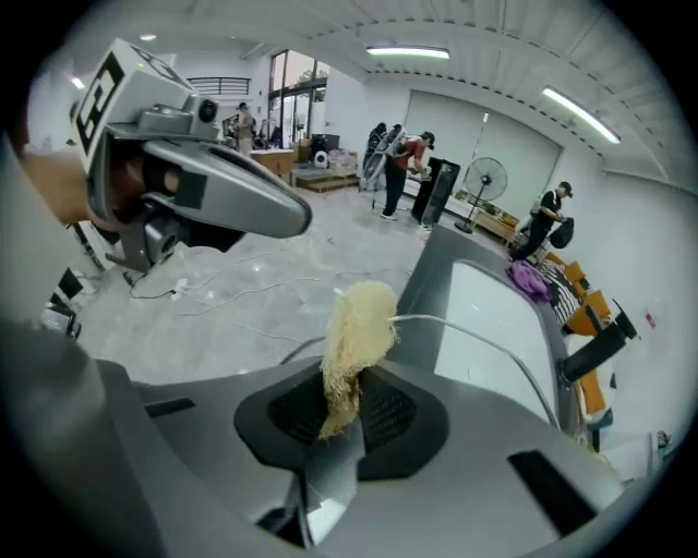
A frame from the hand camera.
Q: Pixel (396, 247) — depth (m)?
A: 1.934 m
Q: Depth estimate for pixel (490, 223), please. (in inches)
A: 113.1 in
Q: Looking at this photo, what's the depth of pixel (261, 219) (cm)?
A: 8.6 cm
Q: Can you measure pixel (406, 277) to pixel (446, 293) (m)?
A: 1.335 m
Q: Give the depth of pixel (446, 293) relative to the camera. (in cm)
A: 28.6 cm
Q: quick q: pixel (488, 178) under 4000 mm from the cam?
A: yes
